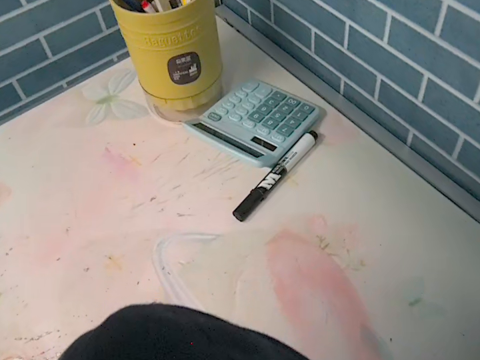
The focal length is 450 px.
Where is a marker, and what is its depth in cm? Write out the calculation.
Position in the image: (304, 144)
Opposite edges: (236, 218), (315, 132)
Apparent span = √((315 − 236)² + (218 − 132)²) = 117 px
Actual span ≈ 14.5 cm
Distance from the camera = focal length × actual span / apparent span = 450 × 14.5 / 117 = 55.8 cm
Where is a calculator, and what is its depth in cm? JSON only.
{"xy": [260, 119], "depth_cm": 57.8}
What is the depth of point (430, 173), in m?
0.554
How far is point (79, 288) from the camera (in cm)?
48.6
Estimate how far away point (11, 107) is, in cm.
70.2
